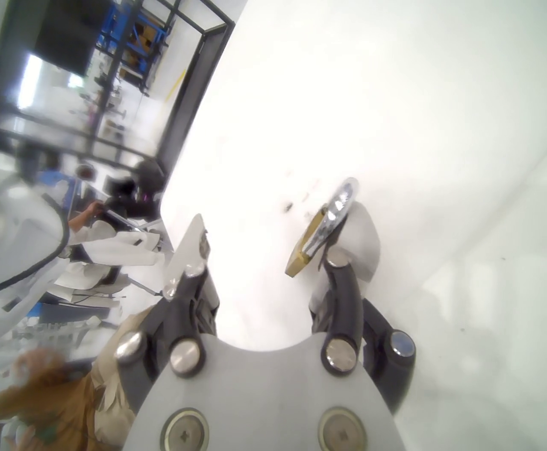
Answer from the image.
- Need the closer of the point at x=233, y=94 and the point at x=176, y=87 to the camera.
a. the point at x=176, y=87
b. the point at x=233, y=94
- b.
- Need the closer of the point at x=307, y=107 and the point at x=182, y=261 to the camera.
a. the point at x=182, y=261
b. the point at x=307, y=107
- a.
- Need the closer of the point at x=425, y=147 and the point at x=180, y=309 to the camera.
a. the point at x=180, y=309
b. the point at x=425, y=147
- a.
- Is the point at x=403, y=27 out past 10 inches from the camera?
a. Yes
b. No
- b.
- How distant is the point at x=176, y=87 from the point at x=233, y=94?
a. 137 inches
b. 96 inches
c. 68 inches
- b.
